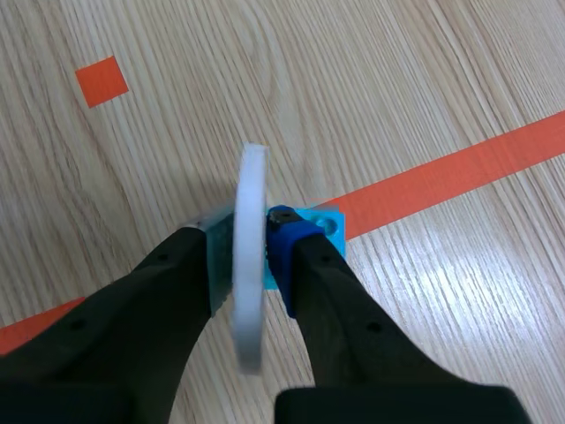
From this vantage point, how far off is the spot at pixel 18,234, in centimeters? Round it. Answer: 16 centimeters
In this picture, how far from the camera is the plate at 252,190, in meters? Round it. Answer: 0.10 meters
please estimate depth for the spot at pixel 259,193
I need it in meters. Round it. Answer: 0.10 meters
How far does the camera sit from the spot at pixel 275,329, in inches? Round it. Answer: 6 inches
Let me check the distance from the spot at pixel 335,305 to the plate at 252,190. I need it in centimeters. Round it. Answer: 4 centimeters
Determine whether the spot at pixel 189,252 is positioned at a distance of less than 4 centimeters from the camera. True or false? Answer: false
